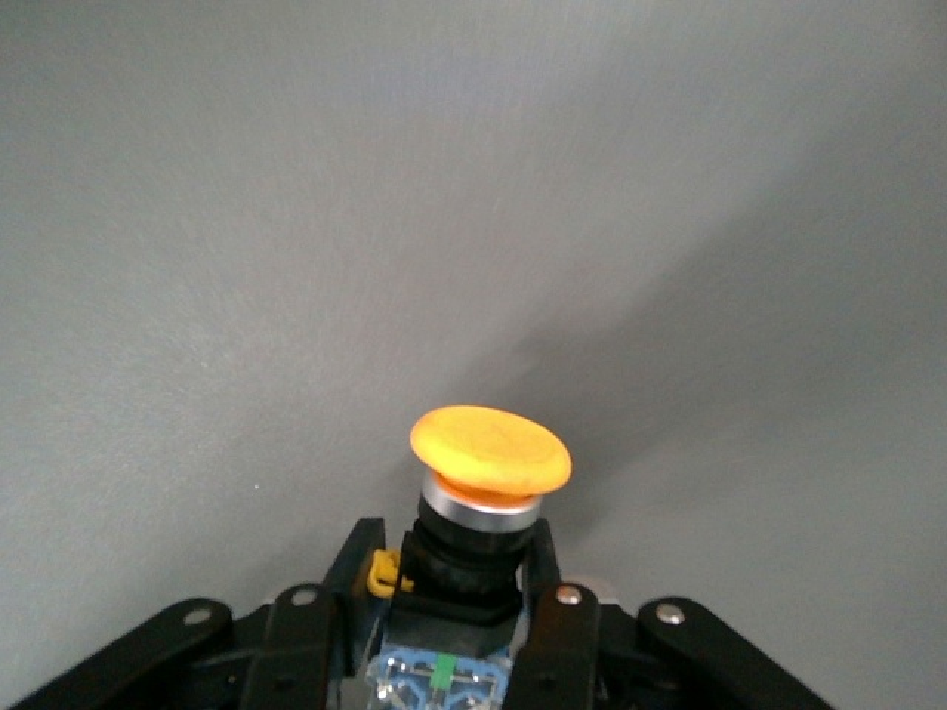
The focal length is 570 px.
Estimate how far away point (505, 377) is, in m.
0.20
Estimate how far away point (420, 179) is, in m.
0.18
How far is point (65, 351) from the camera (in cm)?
19.5
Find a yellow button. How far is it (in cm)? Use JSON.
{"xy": [489, 450], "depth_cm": 13.0}
